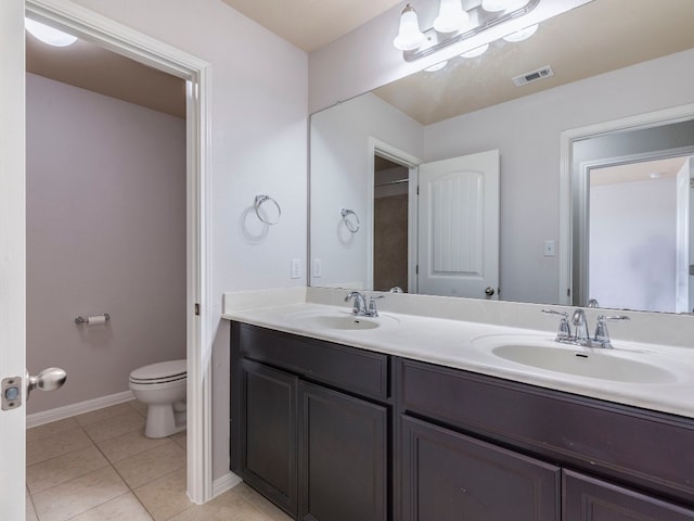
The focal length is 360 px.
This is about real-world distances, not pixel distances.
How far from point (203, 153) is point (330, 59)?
0.95 meters

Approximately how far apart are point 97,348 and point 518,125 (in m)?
3.04

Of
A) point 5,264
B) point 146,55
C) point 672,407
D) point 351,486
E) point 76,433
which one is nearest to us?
point 5,264

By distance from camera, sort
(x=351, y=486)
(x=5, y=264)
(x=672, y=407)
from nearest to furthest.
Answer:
1. (x=5, y=264)
2. (x=672, y=407)
3. (x=351, y=486)

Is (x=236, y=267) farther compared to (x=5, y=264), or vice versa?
(x=236, y=267)

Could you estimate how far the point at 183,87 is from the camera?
2449 mm

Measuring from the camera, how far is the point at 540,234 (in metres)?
1.42

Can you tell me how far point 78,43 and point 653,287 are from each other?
2869mm

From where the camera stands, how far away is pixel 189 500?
5.35ft

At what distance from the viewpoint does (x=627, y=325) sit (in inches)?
47.0

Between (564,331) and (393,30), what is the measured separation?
154cm

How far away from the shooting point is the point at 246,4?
1.70 m

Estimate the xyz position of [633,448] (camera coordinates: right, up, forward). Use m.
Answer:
(0.59, -0.39, 0.74)

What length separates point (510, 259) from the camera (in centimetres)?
149

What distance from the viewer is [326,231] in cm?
211

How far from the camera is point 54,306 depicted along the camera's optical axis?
2428 millimetres

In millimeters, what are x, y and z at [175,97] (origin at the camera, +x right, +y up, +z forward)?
(-1258, 1194, 2604)

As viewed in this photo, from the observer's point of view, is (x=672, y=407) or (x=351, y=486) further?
(x=351, y=486)

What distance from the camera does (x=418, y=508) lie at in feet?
3.45

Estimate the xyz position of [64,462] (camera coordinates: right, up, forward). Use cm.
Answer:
(-151, -108, 191)

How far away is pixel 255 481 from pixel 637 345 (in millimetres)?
1591

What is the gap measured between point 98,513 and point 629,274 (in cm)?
231
